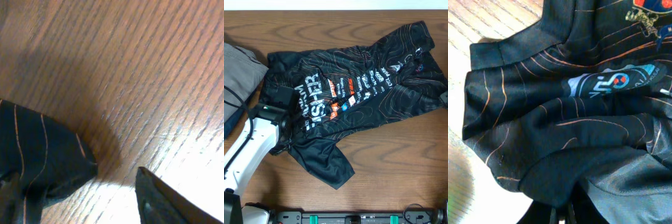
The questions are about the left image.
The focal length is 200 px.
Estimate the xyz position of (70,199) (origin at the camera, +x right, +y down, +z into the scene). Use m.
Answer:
(-0.024, 0.050, 0.114)

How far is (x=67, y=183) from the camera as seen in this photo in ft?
0.356

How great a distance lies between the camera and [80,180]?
0.360 feet

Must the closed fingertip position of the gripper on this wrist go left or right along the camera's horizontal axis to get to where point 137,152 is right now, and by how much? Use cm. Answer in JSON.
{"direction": "right", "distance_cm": 3.0}

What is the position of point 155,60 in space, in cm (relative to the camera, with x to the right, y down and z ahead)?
(2.1, -2.6, 10.8)

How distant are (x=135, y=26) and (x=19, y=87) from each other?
0.227ft

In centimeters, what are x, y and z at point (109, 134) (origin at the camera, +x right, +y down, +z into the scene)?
(-0.2, 1.2, 11.1)

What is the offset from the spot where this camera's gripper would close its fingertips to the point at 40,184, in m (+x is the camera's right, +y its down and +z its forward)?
(-0.023, 0.006, 0.013)

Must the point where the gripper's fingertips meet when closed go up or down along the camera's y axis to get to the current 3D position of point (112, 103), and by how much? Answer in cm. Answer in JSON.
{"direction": "up", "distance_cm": 3.9}

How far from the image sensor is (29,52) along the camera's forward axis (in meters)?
0.103

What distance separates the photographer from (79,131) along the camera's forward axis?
11.0 cm

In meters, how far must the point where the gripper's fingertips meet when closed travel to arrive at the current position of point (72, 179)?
0.016

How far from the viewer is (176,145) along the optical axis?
114 mm

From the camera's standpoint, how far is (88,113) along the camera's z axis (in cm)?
10.9

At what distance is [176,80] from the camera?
0.110 meters

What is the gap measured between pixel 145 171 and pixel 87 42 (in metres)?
0.070

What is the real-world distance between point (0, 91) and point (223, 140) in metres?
0.122

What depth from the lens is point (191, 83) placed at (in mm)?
110

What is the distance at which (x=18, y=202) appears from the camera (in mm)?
87

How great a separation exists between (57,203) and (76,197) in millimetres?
12

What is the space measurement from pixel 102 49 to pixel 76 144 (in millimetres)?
52

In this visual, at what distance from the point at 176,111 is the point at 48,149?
0.230 ft
